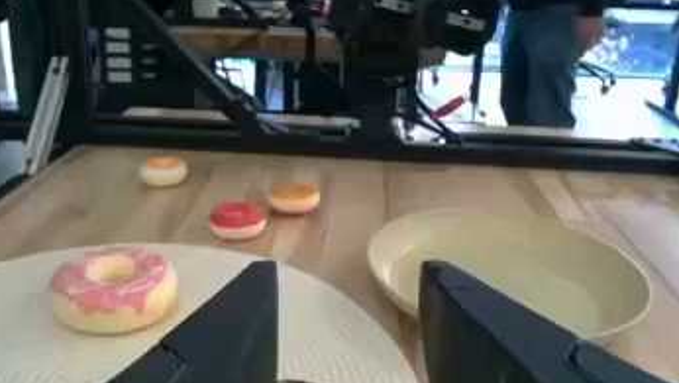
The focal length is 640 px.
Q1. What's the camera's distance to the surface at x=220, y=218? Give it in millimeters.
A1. 545mm

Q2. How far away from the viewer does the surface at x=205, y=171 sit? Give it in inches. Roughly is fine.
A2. 27in

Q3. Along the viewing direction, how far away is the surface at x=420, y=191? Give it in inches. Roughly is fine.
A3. 26in

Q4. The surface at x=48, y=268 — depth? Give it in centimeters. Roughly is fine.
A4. 47cm

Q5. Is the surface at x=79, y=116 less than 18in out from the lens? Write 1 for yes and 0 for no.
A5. 0

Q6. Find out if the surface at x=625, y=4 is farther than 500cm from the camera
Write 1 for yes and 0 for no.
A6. 0

